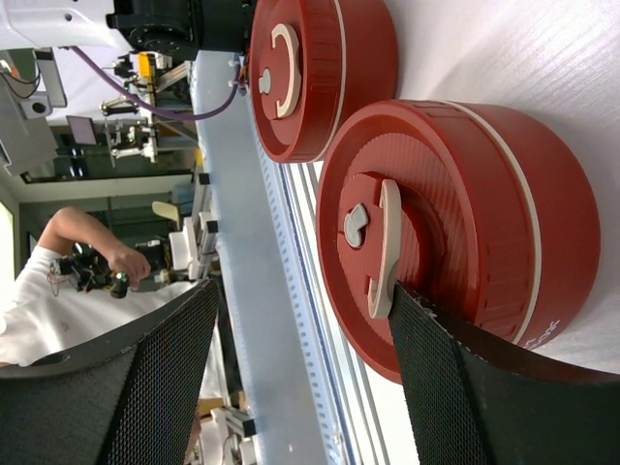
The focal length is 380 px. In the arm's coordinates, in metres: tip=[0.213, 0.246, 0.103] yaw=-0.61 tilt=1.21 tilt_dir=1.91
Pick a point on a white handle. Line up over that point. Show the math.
White handle: pixel (380, 291)
Going straight down, the gripper lands at: (368, 274)
Gap right in the image: about 0.025 m
Gap up in the image: about 0.005 m (measured parallel to the ground, though from here the point appears below the landing spot)
Image right, in the arm's axes = (cos(yaw), sin(yaw)) = (cos(-0.61), sin(-0.61)) = (0.820, -0.573)
Image up, in the arm's axes = (-sin(yaw), cos(yaw)) = (0.573, 0.820)
Move = gap right * image right + gap up * image up = 0.025 * (0.820, -0.573) + 0.005 * (0.573, 0.820) = (0.023, -0.010) m
New position = tip + move = (0.213, 0.246) + (0.023, -0.010) = (0.236, 0.236) m
Length of the move = sqrt(0.023^2 + (-0.010)^2) = 0.025 m
Lined up before the move (within 0.02 m)? 0.025 >= 0.02, so no
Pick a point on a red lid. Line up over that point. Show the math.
Red lid: pixel (470, 225)
Going straight down, the gripper lands at: (368, 274)
Gap right in the image: about 0.051 m
Gap up in the image: about 0.034 m
Image right, in the arm's axes = (cos(yaw), sin(yaw)) = (cos(-0.61), sin(-0.61)) = (0.820, -0.573)
Image up, in the arm's axes = (-sin(yaw), cos(yaw)) = (0.573, 0.820)
Move = gap right * image right + gap up * image up = 0.051 * (0.820, -0.573) + 0.034 * (0.573, 0.820) = (0.061, -0.001) m
New position = tip + move = (0.213, 0.246) + (0.061, -0.001) = (0.274, 0.245) m
Length of the move = sqrt(0.061^2 + (-0.001)^2) = 0.061 m
Lined up before the move (within 0.02 m)? 0.061 >= 0.02, so no
